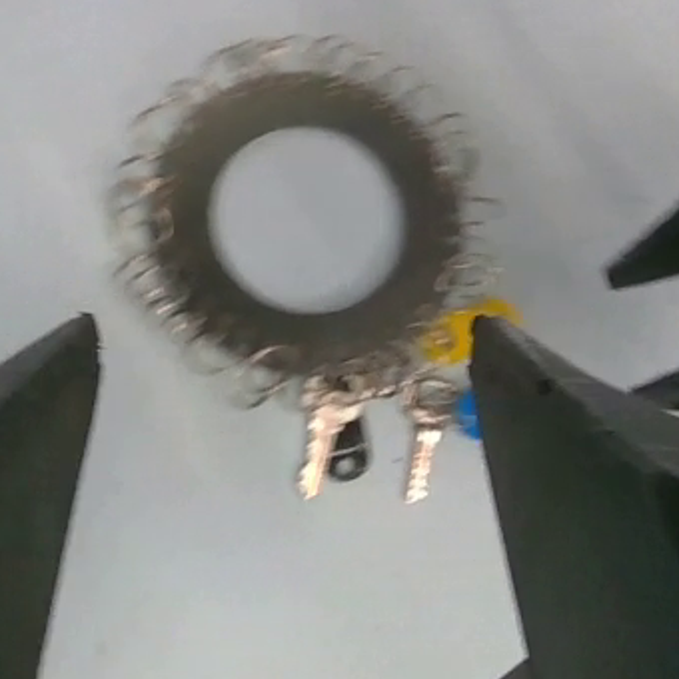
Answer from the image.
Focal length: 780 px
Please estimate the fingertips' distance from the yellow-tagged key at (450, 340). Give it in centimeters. Distance from the claw tips to the yellow-tagged key at (450, 340) is estimated at 20.5 centimeters.
